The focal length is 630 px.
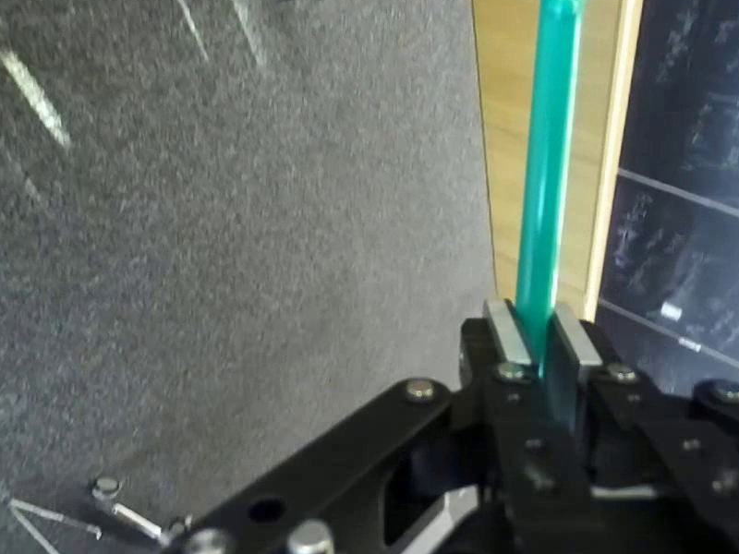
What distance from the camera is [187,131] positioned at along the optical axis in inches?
68.05

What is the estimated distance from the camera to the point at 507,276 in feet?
13.492

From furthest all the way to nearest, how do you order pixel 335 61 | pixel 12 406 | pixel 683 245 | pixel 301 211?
pixel 683 245
pixel 301 211
pixel 335 61
pixel 12 406

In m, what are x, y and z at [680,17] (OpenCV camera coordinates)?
(1.041, -0.871, 2.048)

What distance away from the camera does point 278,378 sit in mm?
2617

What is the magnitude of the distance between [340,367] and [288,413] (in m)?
0.343

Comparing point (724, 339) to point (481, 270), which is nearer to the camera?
point (724, 339)

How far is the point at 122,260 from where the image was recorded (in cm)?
174.8

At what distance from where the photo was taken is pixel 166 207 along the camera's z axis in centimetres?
178.8

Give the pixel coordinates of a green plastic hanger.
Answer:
(551, 165)

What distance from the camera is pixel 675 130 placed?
239.8cm

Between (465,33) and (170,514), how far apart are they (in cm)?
224.4

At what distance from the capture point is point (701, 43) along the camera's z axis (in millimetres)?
2065

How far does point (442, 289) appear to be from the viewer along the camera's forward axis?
11.787 feet

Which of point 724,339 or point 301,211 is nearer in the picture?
point 301,211

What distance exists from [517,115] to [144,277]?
186.2cm

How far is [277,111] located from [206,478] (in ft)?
4.760

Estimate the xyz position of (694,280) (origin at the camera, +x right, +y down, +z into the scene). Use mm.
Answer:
(1582, 16, 2995)
